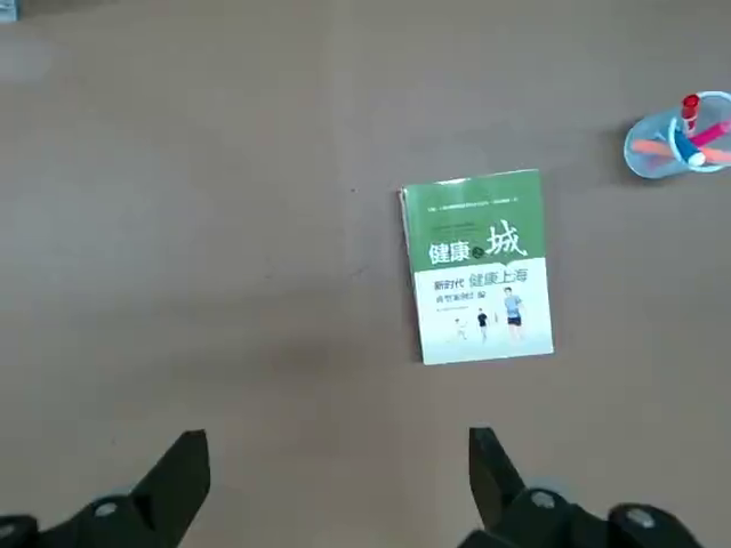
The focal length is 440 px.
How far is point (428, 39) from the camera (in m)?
0.589
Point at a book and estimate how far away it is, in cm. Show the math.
Location: (475, 244)
Opposite edges: (469, 178), (486, 359)
Apparent size = sqrt((486 - 469)^2 + (359 - 178)^2) = 182 px
Physical size ≈ 23.9 cm
Depth = focal length * physical size / apparent size = 440 * 23.9 / 182 = 57.8 cm
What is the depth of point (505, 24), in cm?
58.4
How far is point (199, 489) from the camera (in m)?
0.136
